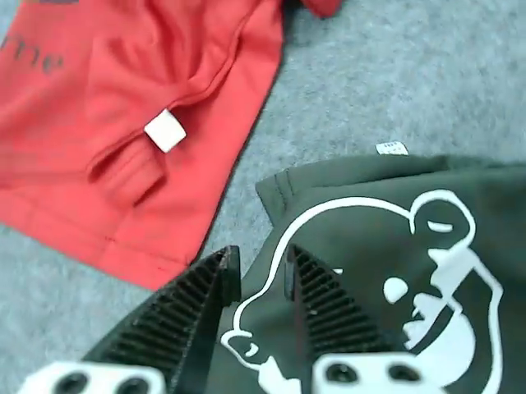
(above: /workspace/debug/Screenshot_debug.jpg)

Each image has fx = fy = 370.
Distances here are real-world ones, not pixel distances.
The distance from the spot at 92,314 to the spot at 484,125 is 22.9 centimeters.
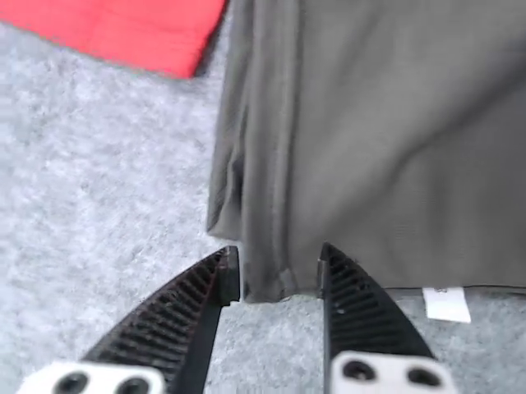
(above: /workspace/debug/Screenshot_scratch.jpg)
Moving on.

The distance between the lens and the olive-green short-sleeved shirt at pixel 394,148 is 14.4 centimeters.
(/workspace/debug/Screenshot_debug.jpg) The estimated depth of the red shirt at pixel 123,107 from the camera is 18.4 centimeters.
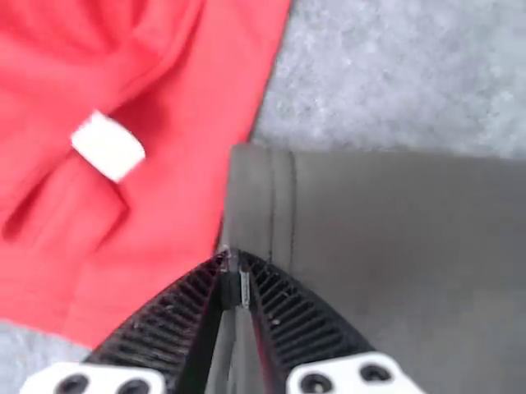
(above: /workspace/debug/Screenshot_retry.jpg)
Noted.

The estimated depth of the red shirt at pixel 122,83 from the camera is 10.0 centimeters.
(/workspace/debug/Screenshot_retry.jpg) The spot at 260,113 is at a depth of 12.1 centimeters.
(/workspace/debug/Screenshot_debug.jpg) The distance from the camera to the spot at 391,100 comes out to 20.3 centimeters.
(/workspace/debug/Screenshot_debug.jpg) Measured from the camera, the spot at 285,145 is 20.2 centimeters away.
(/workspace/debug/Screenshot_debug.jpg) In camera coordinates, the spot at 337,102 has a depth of 20.4 centimeters.
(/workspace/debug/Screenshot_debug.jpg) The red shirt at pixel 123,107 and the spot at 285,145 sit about 8.5 centimeters from each other.
